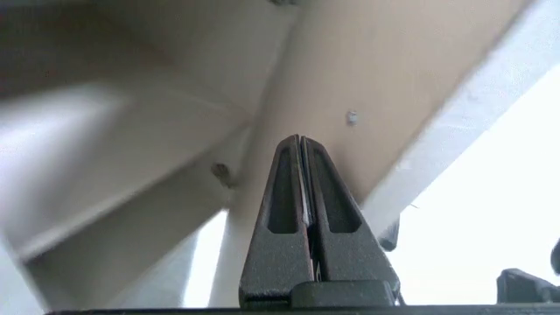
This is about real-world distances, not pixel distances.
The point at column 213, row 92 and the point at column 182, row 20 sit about 12.9 cm from each other.
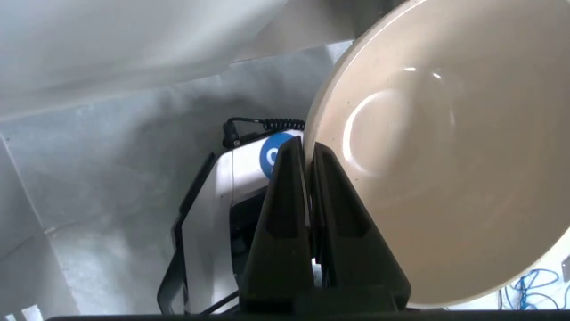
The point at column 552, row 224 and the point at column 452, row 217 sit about 4.2 cm from each other.
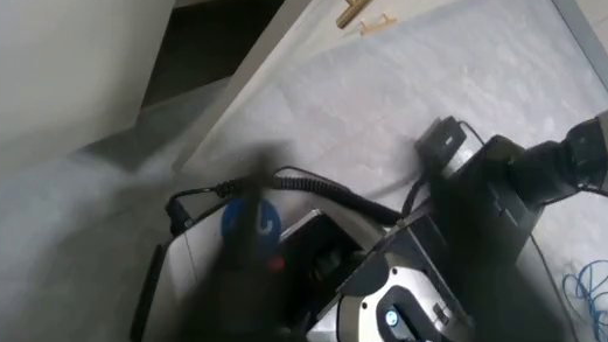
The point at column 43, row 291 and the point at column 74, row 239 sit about 8.6 cm from each other.
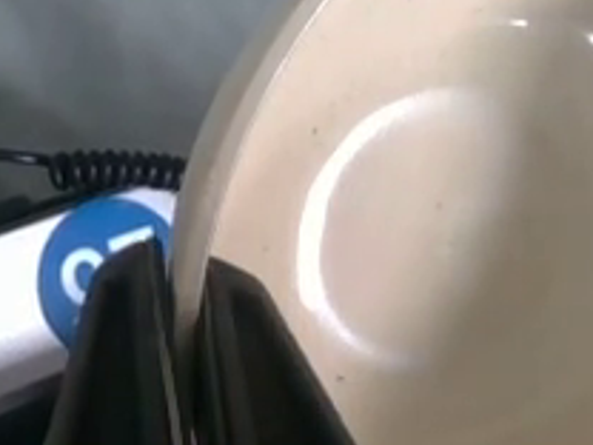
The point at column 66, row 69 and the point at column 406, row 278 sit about 59.4 cm from each other.
